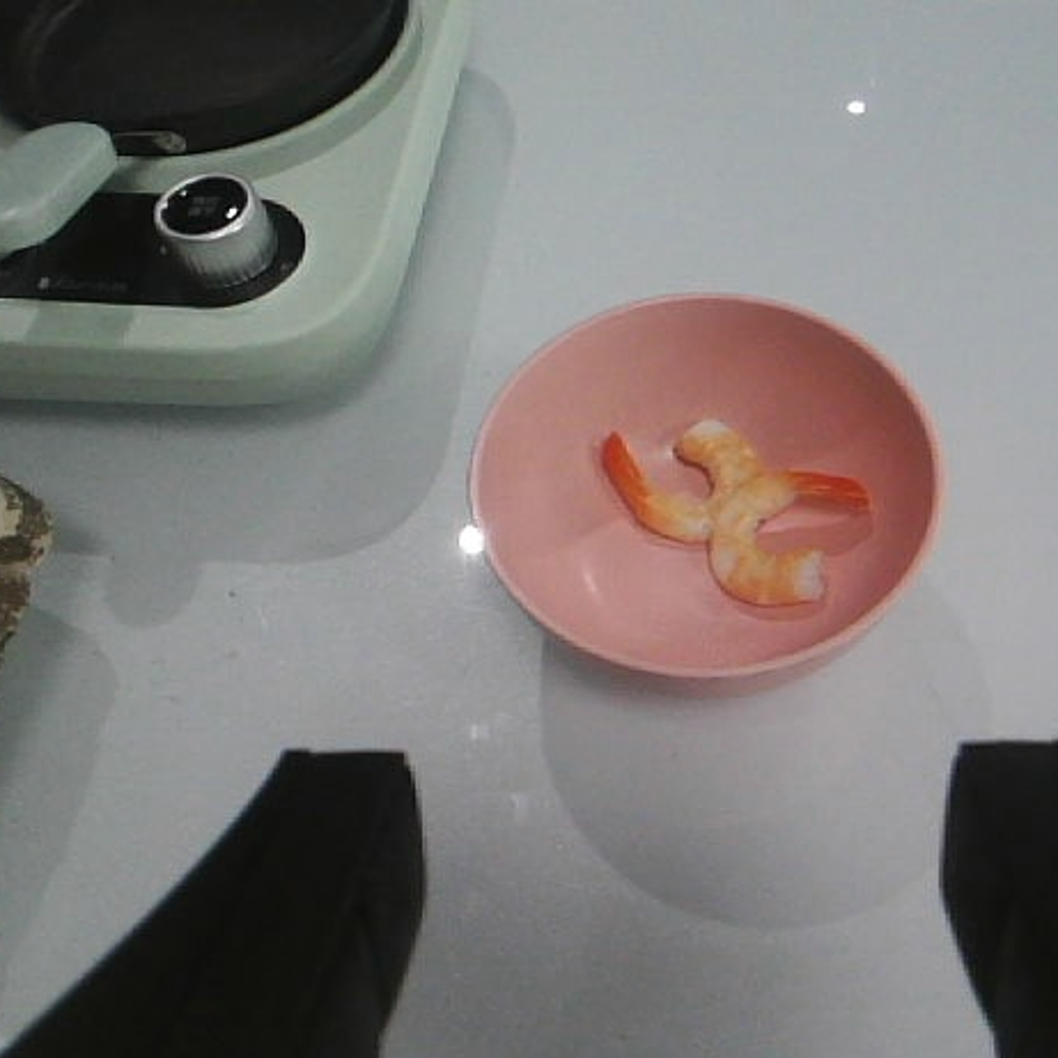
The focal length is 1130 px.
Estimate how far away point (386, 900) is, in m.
0.101
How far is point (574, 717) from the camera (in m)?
0.346
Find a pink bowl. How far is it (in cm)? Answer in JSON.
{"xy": [657, 366], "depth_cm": 36.6}
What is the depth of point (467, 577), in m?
0.374
